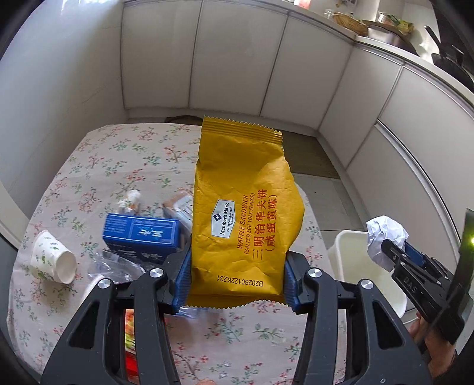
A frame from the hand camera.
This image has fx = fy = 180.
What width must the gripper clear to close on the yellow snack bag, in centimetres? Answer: 6.4
